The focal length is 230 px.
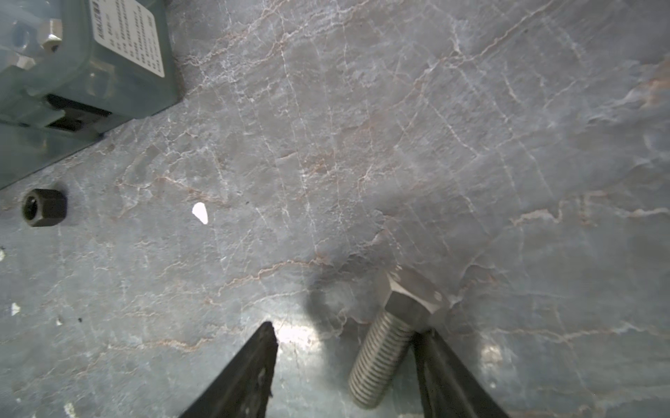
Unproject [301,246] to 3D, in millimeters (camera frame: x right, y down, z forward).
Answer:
(-20, 20, 113)

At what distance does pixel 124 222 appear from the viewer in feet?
0.475

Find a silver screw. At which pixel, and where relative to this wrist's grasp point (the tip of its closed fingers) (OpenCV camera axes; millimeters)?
[384, 347], offset (16, 0, -9)

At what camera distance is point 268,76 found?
0.397ft

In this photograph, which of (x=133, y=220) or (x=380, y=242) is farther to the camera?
(x=133, y=220)

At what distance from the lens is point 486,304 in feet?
0.300

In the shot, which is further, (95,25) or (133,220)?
(133,220)

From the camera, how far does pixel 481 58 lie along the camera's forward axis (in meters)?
0.095

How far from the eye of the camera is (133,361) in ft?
0.455

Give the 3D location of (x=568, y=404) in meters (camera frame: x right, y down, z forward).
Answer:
(0.079, 0.068, 0.084)

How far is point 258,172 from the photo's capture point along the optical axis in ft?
0.397

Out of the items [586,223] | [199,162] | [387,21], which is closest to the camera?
[586,223]

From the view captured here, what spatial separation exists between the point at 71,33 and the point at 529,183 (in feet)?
0.588

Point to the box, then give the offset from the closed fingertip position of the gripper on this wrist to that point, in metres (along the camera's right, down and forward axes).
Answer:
[129, 77], offset (-0.095, -0.103, 0.012)

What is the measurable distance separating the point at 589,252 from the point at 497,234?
29 mm

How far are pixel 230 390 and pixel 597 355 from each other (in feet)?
0.391

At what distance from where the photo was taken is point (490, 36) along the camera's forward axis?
95 mm

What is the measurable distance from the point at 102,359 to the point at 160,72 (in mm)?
165

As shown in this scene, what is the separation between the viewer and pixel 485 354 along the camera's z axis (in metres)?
0.091
